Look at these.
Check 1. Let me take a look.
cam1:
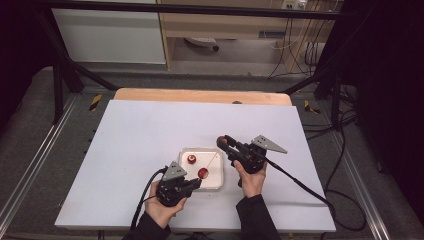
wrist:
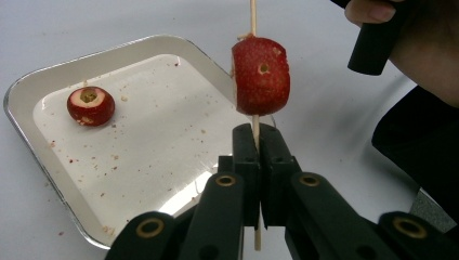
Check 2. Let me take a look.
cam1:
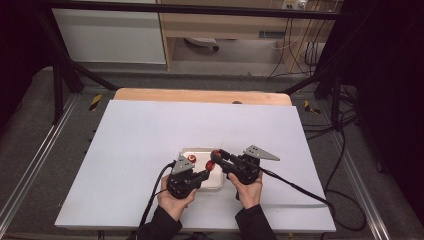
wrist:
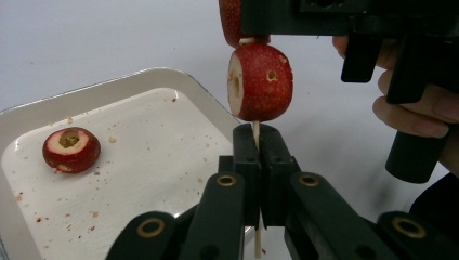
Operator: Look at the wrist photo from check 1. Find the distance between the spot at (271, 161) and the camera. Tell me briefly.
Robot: It's 0.076 m away.
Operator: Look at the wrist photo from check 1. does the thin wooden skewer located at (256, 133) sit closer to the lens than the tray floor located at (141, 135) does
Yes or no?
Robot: yes
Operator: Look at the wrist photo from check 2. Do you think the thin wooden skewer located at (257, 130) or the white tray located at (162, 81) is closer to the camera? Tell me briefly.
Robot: The thin wooden skewer, by the look of it.
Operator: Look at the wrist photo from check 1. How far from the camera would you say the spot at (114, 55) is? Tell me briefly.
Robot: Roughly 0.200 m from the viewpoint.
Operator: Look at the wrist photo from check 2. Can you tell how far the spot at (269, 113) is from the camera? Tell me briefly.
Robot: It's 0.088 m away.
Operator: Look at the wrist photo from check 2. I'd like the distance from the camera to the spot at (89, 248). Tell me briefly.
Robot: Its depth is about 0.124 m.
